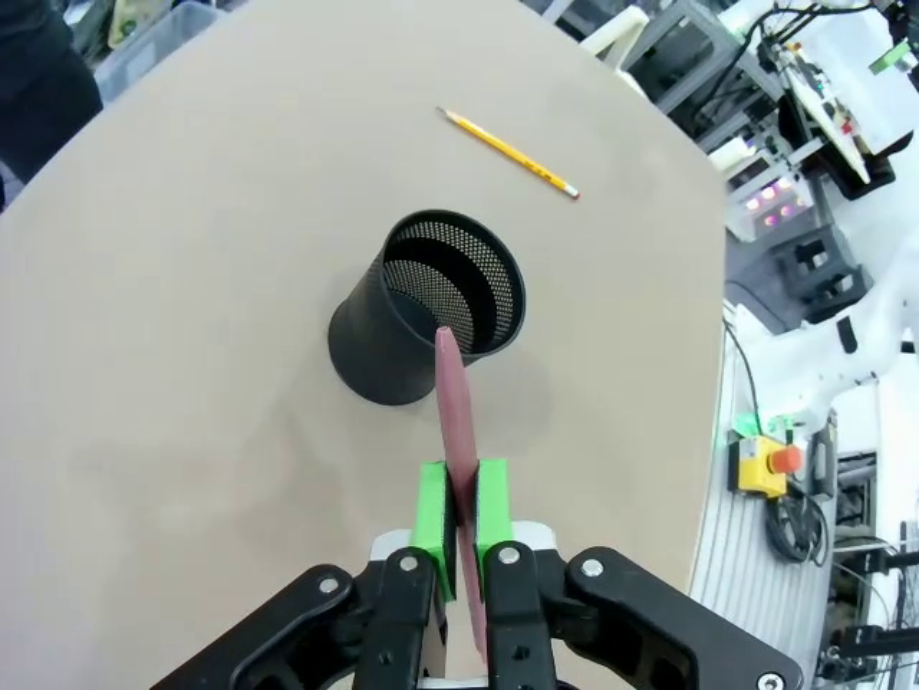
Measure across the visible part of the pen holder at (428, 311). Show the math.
Real size ≈ 12.5 cm
Edge pixels: (372, 400), (489, 231)
Apparent size = √((489 - 372)² + (400 - 231)²) = 206 px
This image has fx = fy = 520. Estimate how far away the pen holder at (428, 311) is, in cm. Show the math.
Depth = focal length · real size / apparent size = 520 · 12.5 / 206 = 31.6 cm
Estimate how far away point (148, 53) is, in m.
1.13
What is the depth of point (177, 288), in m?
0.28
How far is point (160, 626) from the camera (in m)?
0.22
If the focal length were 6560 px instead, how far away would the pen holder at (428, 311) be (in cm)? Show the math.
Depth = focal length · real size / apparent size = 6560 · 12.5 / 206 = 398.1 cm
